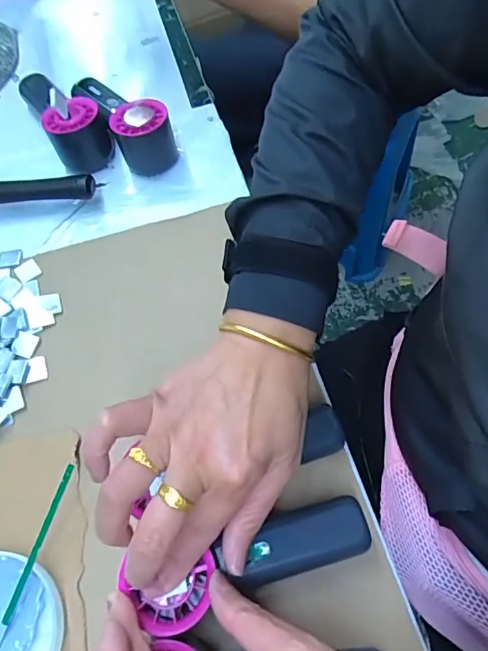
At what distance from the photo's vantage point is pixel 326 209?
0.28m

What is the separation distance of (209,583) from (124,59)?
59.8 centimetres

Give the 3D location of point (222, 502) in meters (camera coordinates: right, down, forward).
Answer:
(-0.011, 0.094, 0.249)

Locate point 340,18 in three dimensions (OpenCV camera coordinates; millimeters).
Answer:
(57, -182, 278)

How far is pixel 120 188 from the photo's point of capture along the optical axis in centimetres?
49.2

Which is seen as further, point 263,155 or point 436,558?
point 436,558

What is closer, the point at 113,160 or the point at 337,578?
the point at 337,578

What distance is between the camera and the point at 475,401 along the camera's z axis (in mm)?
218

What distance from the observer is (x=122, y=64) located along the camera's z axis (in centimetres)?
58.5

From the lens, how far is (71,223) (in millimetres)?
472

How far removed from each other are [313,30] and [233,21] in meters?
0.42

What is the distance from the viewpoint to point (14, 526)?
0.35 m

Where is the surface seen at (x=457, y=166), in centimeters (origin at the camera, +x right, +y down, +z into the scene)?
(62.9, -46.8, 138.2)

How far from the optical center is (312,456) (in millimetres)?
335

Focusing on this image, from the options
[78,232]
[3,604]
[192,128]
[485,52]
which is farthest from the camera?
[192,128]

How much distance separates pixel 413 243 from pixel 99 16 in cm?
54.5

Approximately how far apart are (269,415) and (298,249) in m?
0.10

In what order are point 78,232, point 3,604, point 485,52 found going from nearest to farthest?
point 485,52 → point 3,604 → point 78,232

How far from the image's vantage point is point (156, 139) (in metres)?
0.47

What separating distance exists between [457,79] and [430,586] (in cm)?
33.6

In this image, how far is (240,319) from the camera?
11.08 inches

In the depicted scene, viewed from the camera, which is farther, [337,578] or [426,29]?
[337,578]

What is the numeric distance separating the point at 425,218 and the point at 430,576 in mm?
1202
